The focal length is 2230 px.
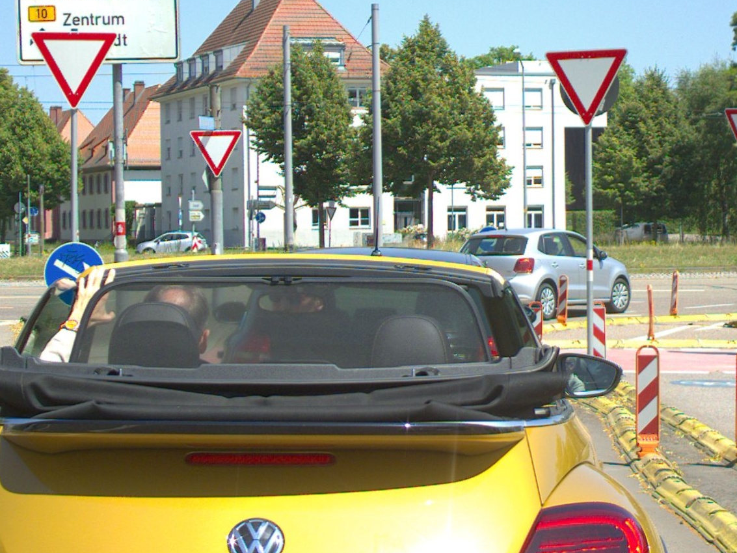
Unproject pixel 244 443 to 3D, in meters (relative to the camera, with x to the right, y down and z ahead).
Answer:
(-0.26, 0.35, 4.72)

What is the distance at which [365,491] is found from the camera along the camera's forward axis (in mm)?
4529

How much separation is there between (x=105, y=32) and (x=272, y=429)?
16856 mm

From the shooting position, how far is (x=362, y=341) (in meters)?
5.72

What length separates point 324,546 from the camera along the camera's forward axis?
4.44m

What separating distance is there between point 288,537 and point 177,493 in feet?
0.85

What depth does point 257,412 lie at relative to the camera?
15.6 feet

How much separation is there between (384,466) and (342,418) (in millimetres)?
359

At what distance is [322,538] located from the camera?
14.6 ft

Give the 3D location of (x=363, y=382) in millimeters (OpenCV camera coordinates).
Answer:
(-14, 269, 5715)

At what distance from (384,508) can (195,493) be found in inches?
15.2

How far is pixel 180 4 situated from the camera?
25.6 meters

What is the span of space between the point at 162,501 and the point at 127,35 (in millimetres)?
17172

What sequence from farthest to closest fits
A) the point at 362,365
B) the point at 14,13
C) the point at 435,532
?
the point at 14,13
the point at 362,365
the point at 435,532

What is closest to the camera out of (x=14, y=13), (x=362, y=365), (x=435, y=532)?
(x=435, y=532)

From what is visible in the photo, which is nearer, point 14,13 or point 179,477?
point 179,477

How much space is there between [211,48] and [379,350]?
2009 centimetres

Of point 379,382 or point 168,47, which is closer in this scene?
point 379,382

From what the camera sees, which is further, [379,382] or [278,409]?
[379,382]

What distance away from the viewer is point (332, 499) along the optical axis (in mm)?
4500

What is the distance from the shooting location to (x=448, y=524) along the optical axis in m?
4.50

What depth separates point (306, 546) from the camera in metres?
4.43

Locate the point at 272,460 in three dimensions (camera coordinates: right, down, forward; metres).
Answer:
(-0.19, 0.37, 4.46)
